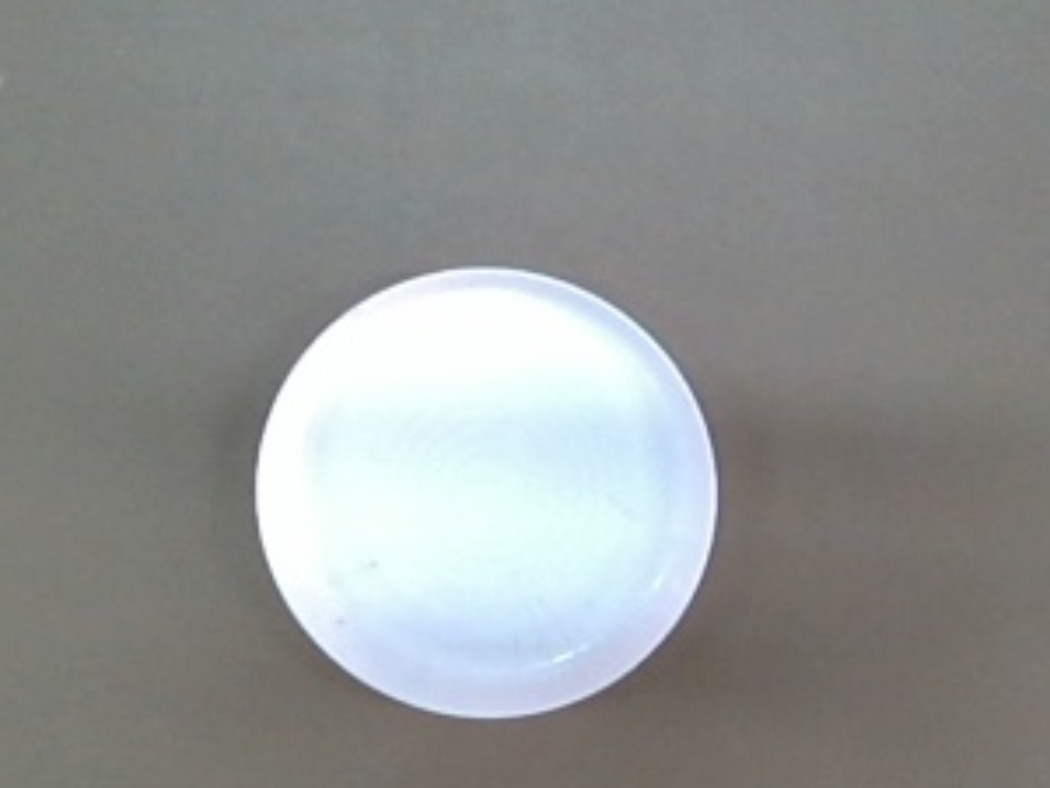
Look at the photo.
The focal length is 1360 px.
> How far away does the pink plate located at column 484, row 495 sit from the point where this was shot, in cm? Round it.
56
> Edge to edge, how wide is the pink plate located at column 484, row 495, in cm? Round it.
18
